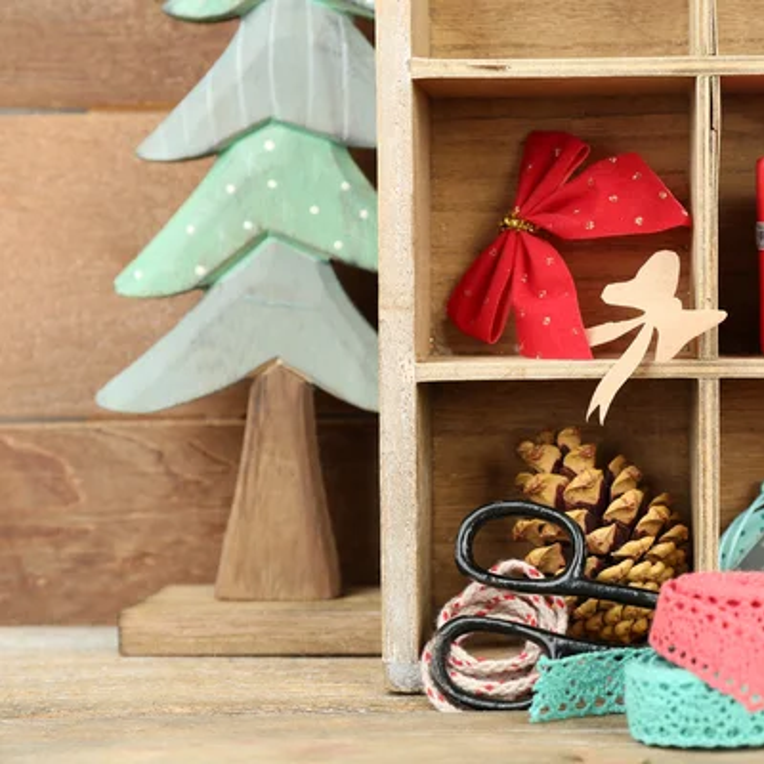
What's the range from the camera to the pine cone, in cm?
71.5 cm
distance from camera to pixel (x=348, y=21), in cm?
76.0 cm
Is the red polka dot bow at (x=539, y=262) more in the foreground than the mint green lace ribbon roll at (x=671, y=701)? True or false?
false
